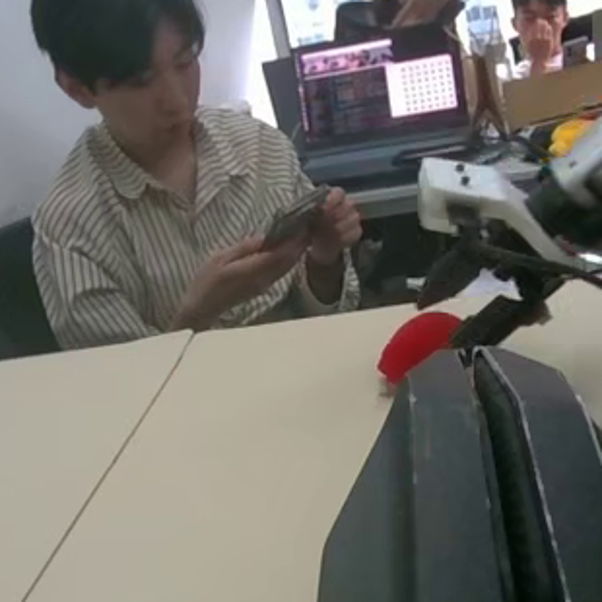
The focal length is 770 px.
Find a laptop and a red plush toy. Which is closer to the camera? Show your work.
Laptop: pixel (383, 100), depth ~ 141.7 cm
Red plush toy: pixel (428, 333), depth ~ 52.3 cm
Compare the depths: 52.3 < 141.7
Closer to the camera: red plush toy
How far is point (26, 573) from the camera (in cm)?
45.6
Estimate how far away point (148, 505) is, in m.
0.499
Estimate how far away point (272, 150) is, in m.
1.143
